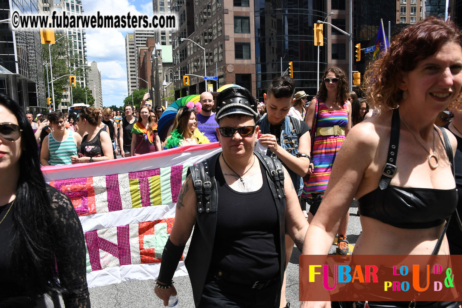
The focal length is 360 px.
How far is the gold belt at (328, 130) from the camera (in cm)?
468.8
